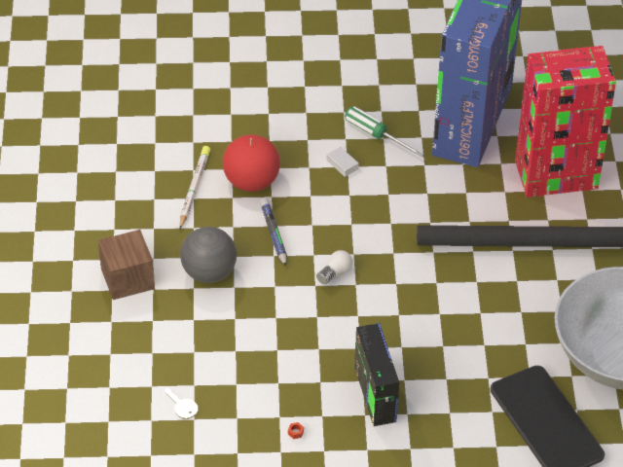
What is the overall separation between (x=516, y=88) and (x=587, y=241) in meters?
0.29

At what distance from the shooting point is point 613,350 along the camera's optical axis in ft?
7.95

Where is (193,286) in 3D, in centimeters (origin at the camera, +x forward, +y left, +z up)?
(248.5, 14.0, -6.3)

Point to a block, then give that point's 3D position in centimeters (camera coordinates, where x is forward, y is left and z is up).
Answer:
(343, 161), at (260.5, -3.9, 8.8)

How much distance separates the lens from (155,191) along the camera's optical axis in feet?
8.48

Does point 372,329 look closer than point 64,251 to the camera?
Yes

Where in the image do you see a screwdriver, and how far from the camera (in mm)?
[372, 125], 2636 mm

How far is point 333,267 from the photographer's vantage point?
2477mm

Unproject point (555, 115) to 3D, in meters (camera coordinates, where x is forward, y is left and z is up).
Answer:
(2.482, -0.287, 0.139)

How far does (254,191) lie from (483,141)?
29.0 centimetres

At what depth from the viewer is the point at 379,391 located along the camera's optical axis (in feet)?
7.56

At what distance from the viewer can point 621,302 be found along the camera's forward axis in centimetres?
244.7

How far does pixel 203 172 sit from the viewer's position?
260.6 cm

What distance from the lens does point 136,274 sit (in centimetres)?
245.1

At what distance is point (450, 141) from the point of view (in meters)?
2.60

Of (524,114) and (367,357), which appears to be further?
(524,114)

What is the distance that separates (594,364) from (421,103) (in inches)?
18.17

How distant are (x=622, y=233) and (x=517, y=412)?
0.29 metres
